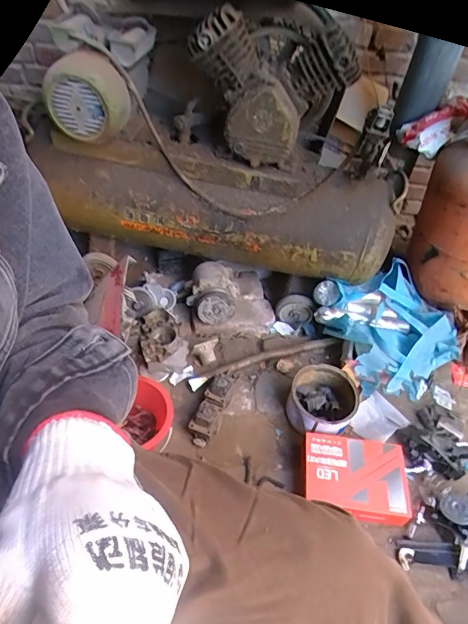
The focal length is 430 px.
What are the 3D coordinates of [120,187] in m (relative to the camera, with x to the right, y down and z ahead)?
(-0.264, -0.289, 1.010)

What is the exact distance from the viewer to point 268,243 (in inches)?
40.80

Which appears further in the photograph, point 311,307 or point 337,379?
point 311,307

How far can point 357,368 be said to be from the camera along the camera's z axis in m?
1.06

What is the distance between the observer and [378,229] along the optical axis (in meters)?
1.01

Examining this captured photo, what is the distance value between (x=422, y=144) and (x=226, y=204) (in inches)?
18.71

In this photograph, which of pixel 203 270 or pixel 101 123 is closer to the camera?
pixel 101 123

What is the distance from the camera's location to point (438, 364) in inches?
43.81

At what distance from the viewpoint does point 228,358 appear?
1112 mm

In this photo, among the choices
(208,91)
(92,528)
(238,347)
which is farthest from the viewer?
(238,347)

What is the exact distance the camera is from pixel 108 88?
0.85 m

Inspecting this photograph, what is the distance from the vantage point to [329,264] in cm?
106.3

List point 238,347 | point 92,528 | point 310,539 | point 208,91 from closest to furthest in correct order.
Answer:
point 92,528
point 310,539
point 208,91
point 238,347

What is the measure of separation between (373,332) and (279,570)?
2.609ft

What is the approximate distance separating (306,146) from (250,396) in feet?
2.08

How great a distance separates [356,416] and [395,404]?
11.0 centimetres

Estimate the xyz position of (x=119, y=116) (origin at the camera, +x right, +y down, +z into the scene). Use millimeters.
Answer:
(-232, -395, 876)

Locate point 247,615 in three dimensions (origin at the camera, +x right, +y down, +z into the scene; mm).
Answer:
(13, 293, 420)

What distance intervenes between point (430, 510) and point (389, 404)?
0.25 meters

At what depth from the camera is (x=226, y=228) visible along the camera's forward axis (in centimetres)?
101.9

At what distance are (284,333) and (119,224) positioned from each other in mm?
529

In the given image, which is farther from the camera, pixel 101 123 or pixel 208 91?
pixel 208 91

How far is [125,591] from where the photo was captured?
16.6 centimetres
